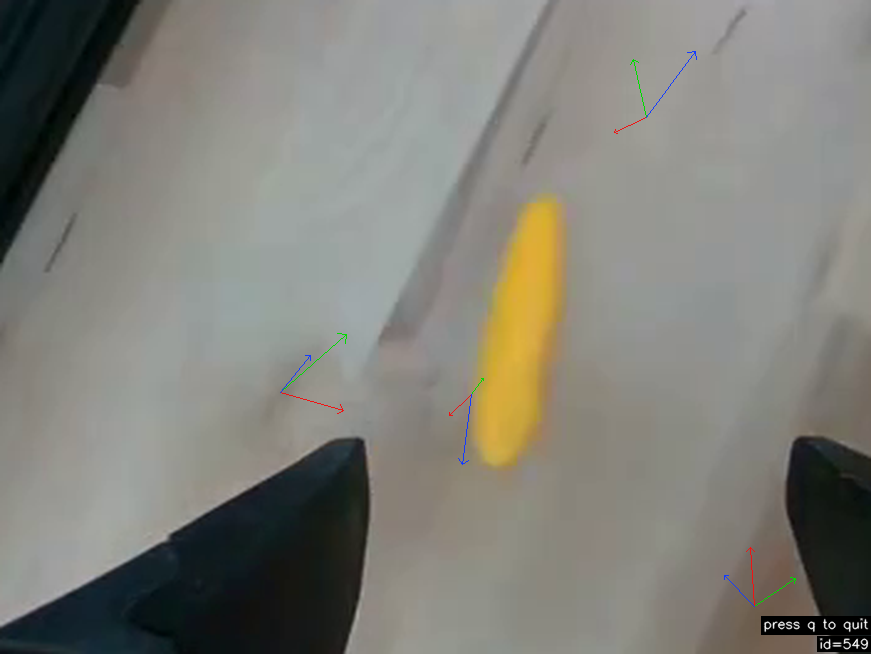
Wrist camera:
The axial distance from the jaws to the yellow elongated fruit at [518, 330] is 8.3 cm.
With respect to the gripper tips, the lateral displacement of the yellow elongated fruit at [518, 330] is 0.7 cm left.
